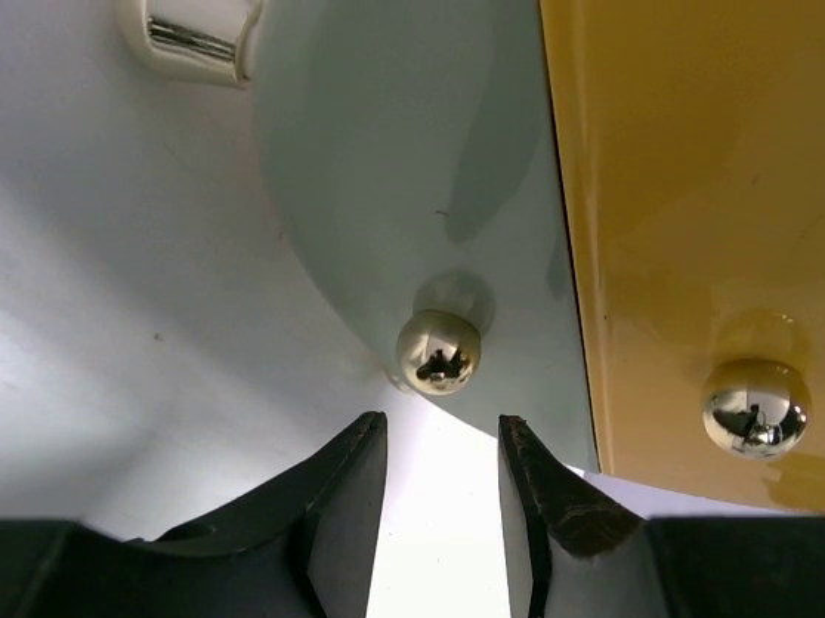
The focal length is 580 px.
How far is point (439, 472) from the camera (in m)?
0.337
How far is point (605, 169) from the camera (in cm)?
9.3
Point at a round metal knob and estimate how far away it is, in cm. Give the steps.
Pixel: (757, 402)
Endpoints: (756, 361), (756, 459)
Size in the image = 459 − 361 = 98 px
Real size ≈ 2.2 cm
Distance from the camera = focal length × real size ÷ size in the image = 580 × 2.2 ÷ 98 = 13.0 cm
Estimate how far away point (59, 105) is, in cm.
11.6
